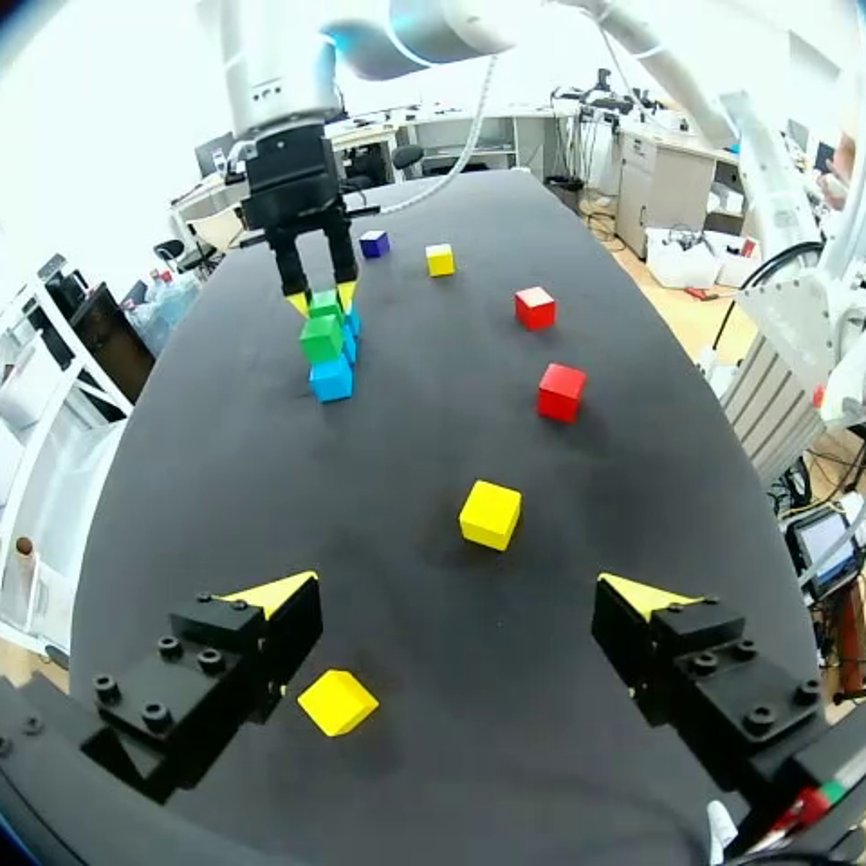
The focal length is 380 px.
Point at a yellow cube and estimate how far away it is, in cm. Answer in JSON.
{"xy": [488, 518], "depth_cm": 22.7}
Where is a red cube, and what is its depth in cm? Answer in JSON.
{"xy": [560, 388], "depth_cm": 28.0}
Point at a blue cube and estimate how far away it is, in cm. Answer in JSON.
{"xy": [332, 377], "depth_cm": 31.8}
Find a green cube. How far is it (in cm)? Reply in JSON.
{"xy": [320, 338], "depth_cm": 30.5}
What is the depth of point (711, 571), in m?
0.212
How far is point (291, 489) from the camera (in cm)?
28.8
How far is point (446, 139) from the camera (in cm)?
215.7
